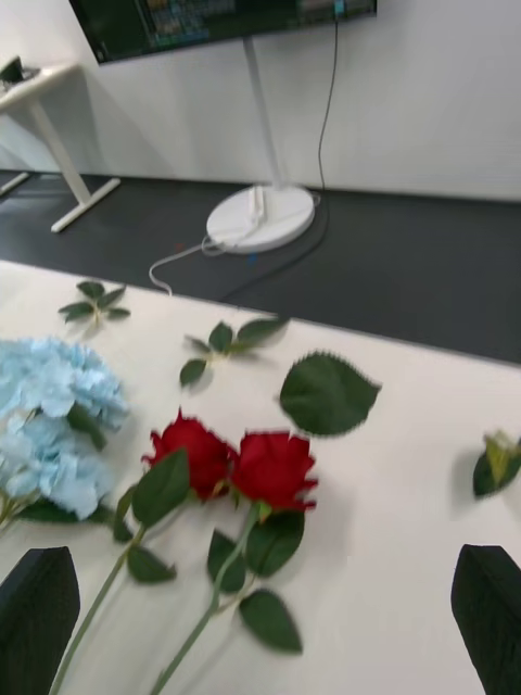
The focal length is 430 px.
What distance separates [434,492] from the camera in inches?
14.48

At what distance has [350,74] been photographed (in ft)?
5.545

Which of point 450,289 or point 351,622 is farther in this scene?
point 450,289

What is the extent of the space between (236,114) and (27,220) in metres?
1.579

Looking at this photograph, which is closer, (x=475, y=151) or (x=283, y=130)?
(x=475, y=151)

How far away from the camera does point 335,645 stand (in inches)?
12.24

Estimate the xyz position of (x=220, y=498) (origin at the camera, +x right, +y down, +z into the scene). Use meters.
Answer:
(-0.033, 0.144, 0.409)

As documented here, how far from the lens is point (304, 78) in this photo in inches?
70.12

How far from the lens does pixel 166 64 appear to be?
201.6 centimetres

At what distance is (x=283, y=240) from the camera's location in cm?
193.5

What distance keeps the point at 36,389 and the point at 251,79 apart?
1.813 meters

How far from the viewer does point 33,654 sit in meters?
0.080

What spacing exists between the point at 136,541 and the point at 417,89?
6.109 feet

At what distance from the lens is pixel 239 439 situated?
0.450m

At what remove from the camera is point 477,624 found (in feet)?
0.270

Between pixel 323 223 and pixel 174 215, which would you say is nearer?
pixel 323 223

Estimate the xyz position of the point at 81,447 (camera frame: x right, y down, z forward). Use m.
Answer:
(-0.182, 0.104, 0.448)

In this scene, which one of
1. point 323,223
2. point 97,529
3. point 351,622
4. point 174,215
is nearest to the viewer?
point 351,622

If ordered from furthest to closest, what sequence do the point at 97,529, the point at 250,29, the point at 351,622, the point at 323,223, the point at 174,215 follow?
1. the point at 174,215
2. the point at 323,223
3. the point at 250,29
4. the point at 97,529
5. the point at 351,622

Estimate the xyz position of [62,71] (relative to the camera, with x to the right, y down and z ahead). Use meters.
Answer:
(-0.995, -1.436, 2.179)

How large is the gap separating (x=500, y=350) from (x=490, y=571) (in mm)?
1442

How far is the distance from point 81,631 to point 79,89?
9.110 feet

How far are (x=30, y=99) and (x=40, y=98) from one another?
528 mm
